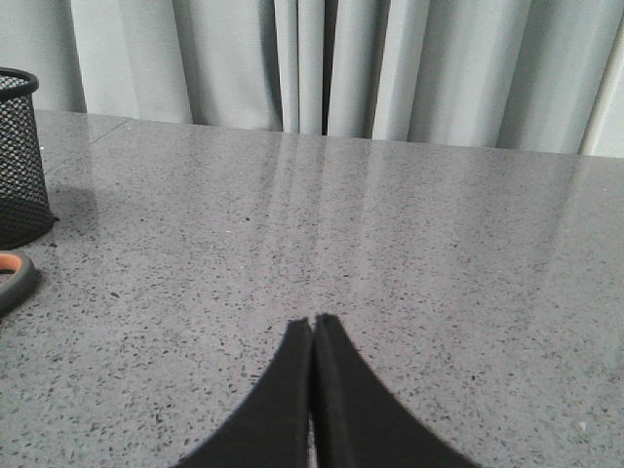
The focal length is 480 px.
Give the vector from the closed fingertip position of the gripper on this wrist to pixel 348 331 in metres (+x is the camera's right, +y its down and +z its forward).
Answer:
(0.017, 0.024, 0.134)

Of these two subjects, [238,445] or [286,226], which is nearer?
[238,445]

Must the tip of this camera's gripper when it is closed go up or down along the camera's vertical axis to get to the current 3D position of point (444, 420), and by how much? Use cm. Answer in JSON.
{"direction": "down", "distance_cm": 5.1}

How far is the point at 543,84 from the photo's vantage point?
0.591 meters

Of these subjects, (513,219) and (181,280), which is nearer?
(181,280)

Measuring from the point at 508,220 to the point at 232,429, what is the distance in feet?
1.207

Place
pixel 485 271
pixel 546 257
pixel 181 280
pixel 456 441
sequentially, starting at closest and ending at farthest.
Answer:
pixel 456 441 < pixel 181 280 < pixel 485 271 < pixel 546 257

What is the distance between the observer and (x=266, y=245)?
0.327 m

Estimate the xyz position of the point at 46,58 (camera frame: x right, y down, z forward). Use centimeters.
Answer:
(-32.9, -20.3, 58.8)

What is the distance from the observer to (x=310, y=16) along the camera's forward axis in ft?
1.801

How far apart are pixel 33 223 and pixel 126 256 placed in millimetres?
66

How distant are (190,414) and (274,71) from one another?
49.5cm

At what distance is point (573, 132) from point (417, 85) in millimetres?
205

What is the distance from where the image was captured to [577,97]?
1.913ft

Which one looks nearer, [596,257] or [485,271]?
[485,271]

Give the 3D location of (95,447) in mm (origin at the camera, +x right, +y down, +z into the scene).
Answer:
(-82, 83, 179)

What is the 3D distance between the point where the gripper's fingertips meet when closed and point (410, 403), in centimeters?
11.1

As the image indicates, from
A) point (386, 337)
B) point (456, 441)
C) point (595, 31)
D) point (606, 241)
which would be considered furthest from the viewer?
point (595, 31)

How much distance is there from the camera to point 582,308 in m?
0.285

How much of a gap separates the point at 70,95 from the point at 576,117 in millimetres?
636

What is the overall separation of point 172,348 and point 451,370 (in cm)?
13.4

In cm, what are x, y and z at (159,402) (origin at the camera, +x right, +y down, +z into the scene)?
(-6.5, 7.4, 20.0)

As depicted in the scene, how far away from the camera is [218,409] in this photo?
0.653ft

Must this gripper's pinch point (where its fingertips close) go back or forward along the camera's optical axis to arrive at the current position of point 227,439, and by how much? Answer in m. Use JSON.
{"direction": "back", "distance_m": 0.050}

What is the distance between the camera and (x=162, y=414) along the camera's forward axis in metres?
0.194

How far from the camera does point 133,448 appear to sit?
179mm

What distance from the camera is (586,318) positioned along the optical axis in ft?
0.910
